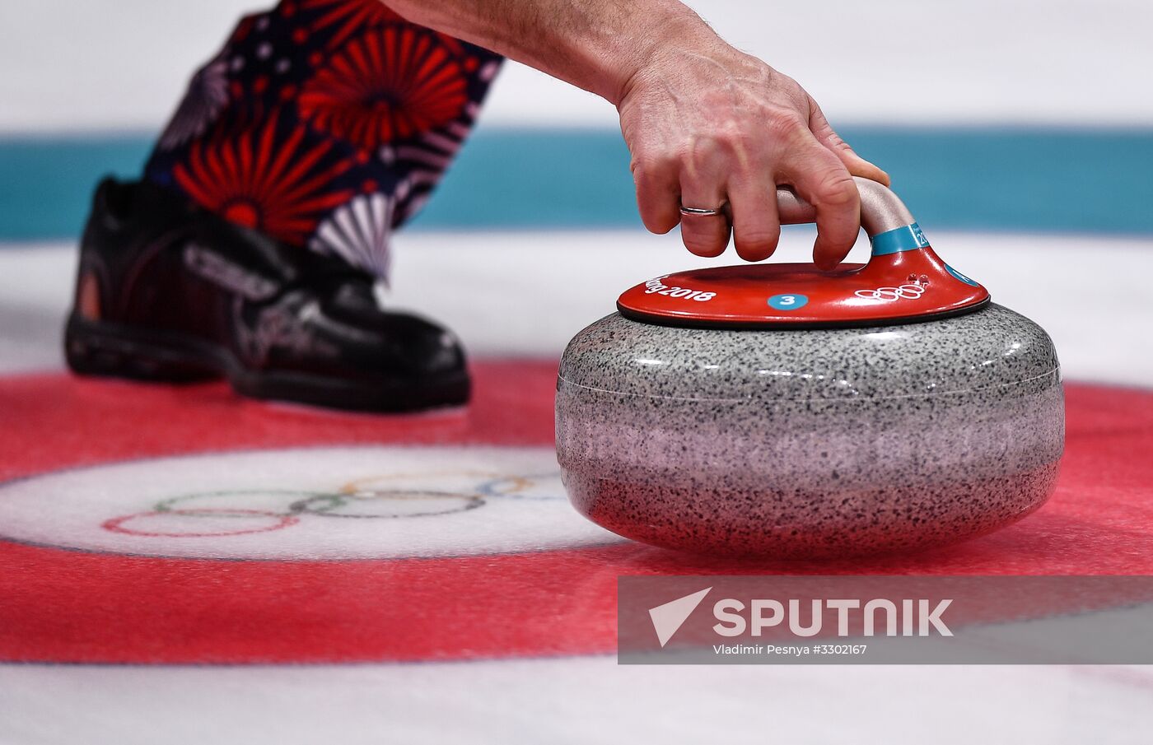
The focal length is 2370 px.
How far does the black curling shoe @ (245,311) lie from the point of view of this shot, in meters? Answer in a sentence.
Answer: The depth of the black curling shoe @ (245,311) is 1.759 meters.
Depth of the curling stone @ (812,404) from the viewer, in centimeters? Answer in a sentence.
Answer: The camera is separated from the curling stone @ (812,404) by 117.1 centimeters.
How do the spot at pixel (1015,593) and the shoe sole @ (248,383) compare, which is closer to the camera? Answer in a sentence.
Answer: Looking at the spot at pixel (1015,593) and the shoe sole @ (248,383), what sits nearer the lens is the spot at pixel (1015,593).
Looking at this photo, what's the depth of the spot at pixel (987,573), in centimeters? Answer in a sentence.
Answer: Relative to the camera, the spot at pixel (987,573) sits at a depth of 122.6 centimeters.
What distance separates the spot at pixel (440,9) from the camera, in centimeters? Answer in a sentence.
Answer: The camera is separated from the spot at pixel (440,9) by 141.0 centimeters.
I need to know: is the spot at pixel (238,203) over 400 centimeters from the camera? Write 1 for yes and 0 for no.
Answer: 0
